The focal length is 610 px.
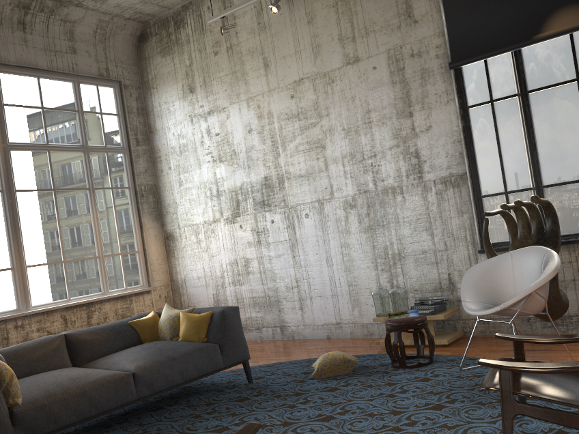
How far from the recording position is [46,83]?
8.72 meters

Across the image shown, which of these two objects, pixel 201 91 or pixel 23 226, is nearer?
pixel 23 226

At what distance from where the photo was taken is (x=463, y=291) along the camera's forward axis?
5.56m

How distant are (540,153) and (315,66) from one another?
3.07m

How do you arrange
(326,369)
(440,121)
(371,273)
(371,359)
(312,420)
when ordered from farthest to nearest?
(371,273)
(440,121)
(371,359)
(326,369)
(312,420)

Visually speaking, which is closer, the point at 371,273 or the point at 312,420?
the point at 312,420

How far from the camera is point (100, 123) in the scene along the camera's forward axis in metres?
9.38

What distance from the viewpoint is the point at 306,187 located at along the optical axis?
27.1 ft

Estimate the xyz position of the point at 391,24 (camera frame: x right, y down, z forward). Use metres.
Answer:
(1.23, -2.32, 7.39)

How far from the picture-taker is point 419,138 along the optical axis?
7.27 metres

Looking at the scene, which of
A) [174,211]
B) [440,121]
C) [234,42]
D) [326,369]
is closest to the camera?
[326,369]

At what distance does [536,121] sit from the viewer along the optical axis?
659cm

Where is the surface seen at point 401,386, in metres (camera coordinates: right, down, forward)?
(0.97, 1.48, 5.28)

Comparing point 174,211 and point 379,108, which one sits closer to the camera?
point 379,108

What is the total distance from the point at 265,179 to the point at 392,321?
3396 mm

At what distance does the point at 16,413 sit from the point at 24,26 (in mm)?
6126

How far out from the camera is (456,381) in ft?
17.0

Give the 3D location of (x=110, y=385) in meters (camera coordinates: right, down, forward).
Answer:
(-1.47, 1.38, 4.89)

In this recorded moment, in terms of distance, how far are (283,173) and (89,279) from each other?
3.26m

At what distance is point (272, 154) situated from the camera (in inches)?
337

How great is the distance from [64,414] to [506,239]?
491 cm

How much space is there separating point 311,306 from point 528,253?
3.49m

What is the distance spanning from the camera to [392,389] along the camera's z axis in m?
5.23
